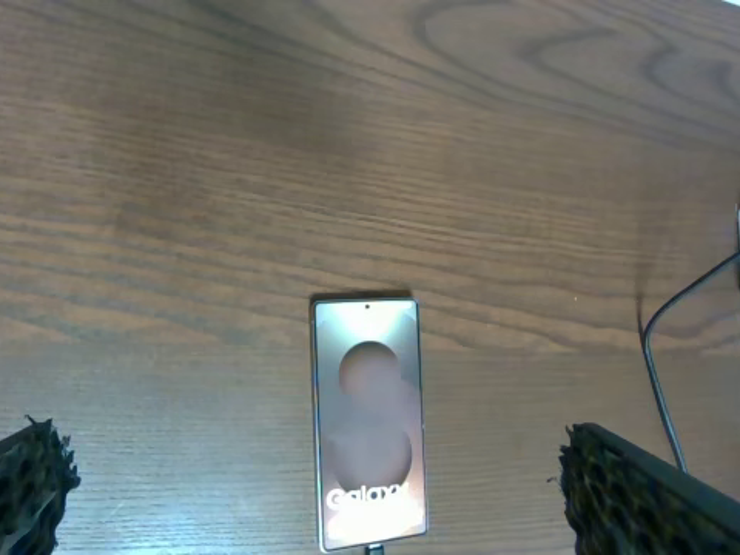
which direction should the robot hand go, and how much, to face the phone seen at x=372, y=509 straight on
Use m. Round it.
right by 0.04 m, down by 0.21 m
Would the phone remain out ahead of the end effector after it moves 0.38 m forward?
no
